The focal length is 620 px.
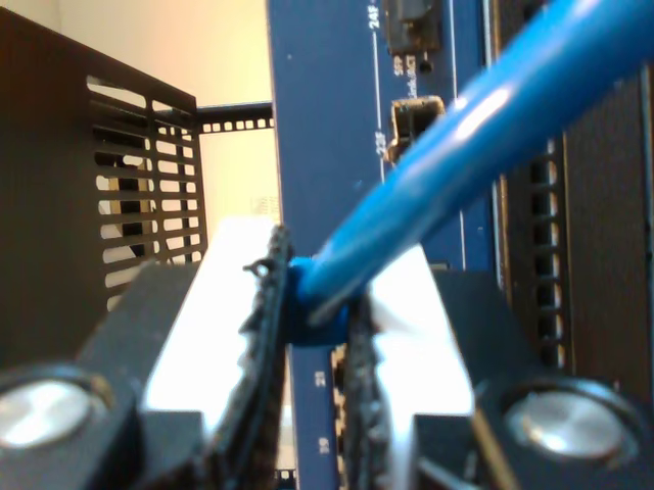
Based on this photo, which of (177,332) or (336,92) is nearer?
(177,332)

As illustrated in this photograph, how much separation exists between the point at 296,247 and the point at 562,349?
0.199 feet

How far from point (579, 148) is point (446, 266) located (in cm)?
3.8

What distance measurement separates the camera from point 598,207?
12.6 centimetres

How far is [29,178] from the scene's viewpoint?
32.8cm

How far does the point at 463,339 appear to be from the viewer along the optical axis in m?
0.077

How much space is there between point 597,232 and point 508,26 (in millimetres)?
47

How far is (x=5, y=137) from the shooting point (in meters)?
0.311

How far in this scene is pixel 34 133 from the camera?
335mm

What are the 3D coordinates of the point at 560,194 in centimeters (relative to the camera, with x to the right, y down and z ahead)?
(4.6, -1.0, 12.6)

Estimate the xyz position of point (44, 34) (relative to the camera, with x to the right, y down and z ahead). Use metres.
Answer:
(-0.162, -0.116, 0.349)

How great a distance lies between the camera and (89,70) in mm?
398

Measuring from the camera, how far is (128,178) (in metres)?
0.443

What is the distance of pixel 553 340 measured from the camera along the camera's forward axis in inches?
5.06

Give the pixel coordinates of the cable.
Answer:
[450, 153]

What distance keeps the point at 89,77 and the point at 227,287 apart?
35.9cm

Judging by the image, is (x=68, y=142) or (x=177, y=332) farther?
(x=68, y=142)

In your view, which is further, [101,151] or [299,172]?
[101,151]
